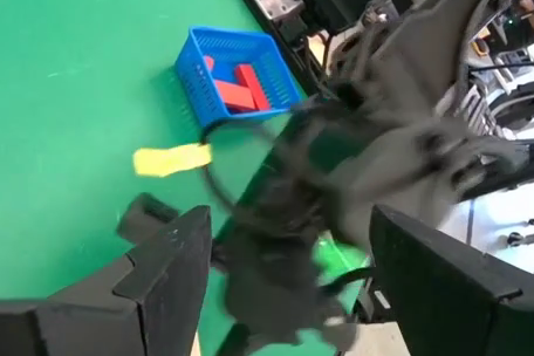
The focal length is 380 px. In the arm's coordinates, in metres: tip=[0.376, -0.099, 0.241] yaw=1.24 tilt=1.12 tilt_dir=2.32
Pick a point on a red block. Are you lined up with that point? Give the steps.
Red block: at (246, 76)
Spot straight below the gripper: (24, 327)
Gap right in the image ≈ 0.164 m
Gap up in the image ≈ 0.324 m
Image right, in the arm's axes = (cos(yaw), sin(yaw)) = (cos(1.24), sin(1.24)) = (0.325, 0.946)
Image up, in the arm's axes = (-sin(yaw), cos(yaw)) = (-0.946, 0.325)
Move = gap right × image right + gap up × image up = 0.164 × (0.325, 0.946) + 0.324 × (-0.946, 0.325) = (-0.253, 0.260) m
Target = tip + move = (0.376, -0.099) + (-0.253, 0.260) = (0.123, 0.161) m
Length of the move = √((-0.253)² + 0.260²) = 0.363 m
Lined up (within 0.02 m)? 0.363 ≥ 0.02, so no
